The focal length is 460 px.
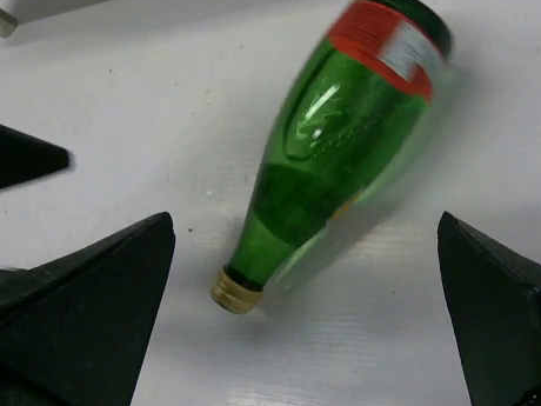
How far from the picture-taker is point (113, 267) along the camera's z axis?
0.375 feet

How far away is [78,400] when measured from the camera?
0.331 ft

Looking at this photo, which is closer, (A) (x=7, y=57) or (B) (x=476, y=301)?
(B) (x=476, y=301)

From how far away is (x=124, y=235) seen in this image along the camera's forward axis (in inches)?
4.91

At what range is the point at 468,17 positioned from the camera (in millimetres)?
265

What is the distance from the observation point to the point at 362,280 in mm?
258

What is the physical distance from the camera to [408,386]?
0.235 meters

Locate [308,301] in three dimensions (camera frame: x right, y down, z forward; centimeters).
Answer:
(2.2, 5.6, 26.9)

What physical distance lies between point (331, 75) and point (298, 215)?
0.222ft

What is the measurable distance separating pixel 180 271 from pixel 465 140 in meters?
0.195

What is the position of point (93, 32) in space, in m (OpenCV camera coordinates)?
(-0.155, -0.150, 0.414)

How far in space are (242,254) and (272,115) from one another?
10.9cm

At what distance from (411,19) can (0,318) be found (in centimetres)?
19.3

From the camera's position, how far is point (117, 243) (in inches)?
4.69

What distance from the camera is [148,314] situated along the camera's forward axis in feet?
0.447

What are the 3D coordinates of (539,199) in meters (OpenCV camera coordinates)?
(0.139, -0.001, 0.226)

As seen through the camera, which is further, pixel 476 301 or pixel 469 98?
pixel 469 98

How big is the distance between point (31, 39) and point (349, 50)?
0.369 metres

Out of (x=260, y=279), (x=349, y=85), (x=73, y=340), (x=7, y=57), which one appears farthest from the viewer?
(x=7, y=57)

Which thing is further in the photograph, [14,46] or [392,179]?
[14,46]

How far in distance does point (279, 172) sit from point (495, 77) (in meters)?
0.141

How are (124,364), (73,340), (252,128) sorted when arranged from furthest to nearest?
1. (252,128)
2. (124,364)
3. (73,340)

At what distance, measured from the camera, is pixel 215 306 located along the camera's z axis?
29.5cm
